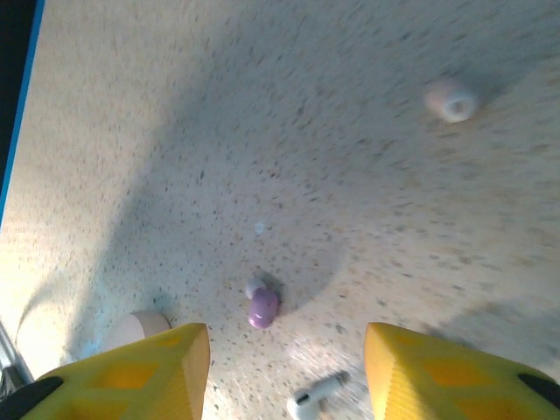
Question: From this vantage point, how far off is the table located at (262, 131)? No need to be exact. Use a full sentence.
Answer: In this image, the depth of the table located at (262, 131) is roughly 8 inches.

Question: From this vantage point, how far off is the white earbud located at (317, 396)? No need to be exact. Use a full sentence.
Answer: In this image, the depth of the white earbud located at (317, 396) is roughly 7 inches.

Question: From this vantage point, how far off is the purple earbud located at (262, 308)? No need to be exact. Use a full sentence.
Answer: In this image, the depth of the purple earbud located at (262, 308) is roughly 7 inches.

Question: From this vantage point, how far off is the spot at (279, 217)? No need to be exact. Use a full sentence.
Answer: In this image, the depth of the spot at (279, 217) is roughly 8 inches.

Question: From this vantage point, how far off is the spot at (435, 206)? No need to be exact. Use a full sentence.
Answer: In this image, the depth of the spot at (435, 206) is roughly 6 inches.

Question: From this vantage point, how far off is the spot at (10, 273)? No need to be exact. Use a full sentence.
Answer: In this image, the depth of the spot at (10, 273) is roughly 18 inches.

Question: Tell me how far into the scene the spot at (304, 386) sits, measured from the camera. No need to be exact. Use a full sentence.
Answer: The distance from the camera to the spot at (304, 386) is 7 inches.

